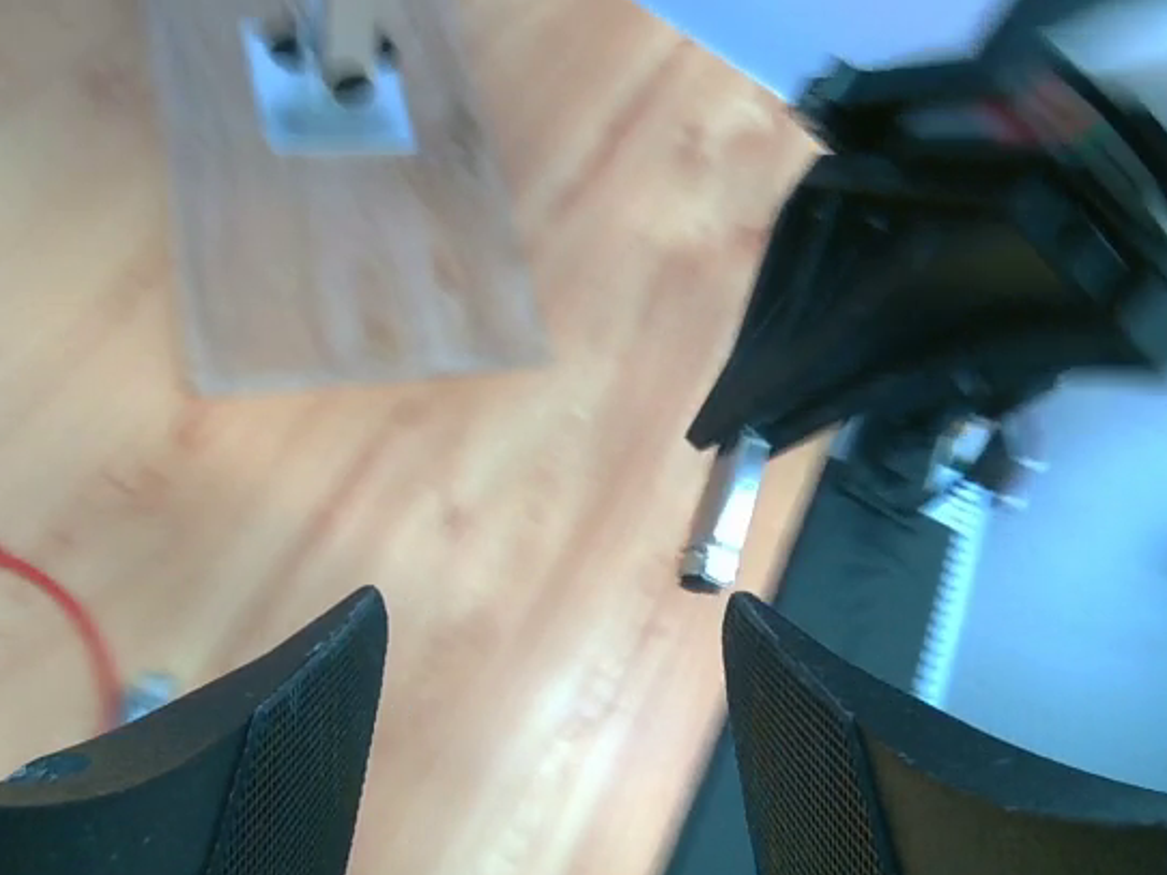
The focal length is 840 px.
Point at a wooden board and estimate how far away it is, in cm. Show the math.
Position in the image: (353, 267)
Edge pixels: (174, 193), (495, 158)
Span in the image = √((495 - 174)² + (193 - 158)²) = 323 px
True span ≈ 21.9 cm
Depth = focal length × true span / span in the image = 840 × 21.9 / 323 = 57.0 cm
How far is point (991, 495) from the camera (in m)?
0.645
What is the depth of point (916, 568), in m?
0.597
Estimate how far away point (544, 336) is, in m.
0.576
